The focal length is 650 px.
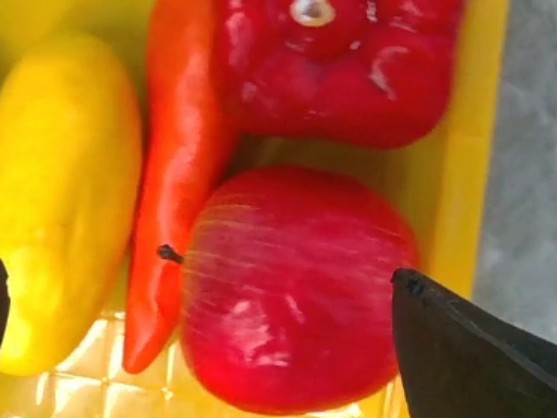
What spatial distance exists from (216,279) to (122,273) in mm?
83

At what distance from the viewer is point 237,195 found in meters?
0.19

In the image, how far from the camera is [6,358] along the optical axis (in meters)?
0.21

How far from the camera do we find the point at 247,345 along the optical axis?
18.1 centimetres

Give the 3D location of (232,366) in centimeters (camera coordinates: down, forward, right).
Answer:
(4.4, 18.3, -1.3)

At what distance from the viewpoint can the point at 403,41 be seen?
16.4cm

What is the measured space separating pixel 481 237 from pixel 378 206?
2.72 inches

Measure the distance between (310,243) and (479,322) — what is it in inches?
3.05

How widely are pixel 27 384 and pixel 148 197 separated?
4.33 inches

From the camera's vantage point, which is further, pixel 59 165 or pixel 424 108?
pixel 59 165

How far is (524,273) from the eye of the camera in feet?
0.81

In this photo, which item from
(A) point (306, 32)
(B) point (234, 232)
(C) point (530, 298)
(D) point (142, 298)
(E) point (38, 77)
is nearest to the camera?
(A) point (306, 32)

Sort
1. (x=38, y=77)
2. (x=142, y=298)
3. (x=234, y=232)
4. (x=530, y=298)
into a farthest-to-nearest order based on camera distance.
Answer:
(x=530, y=298)
(x=142, y=298)
(x=38, y=77)
(x=234, y=232)

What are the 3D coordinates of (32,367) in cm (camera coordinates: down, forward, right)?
(5.3, 21.0, -8.2)

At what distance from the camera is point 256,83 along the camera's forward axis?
0.549ft

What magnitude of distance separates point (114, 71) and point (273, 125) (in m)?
0.07

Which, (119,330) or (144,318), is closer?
(144,318)

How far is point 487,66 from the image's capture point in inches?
7.40

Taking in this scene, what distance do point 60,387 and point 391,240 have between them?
6.24 inches

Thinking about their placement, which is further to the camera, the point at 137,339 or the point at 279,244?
the point at 137,339

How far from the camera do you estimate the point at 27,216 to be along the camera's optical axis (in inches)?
7.84

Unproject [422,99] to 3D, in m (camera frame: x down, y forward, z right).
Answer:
(-0.028, 0.168, 0.036)

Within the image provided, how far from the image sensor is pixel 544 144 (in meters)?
0.24
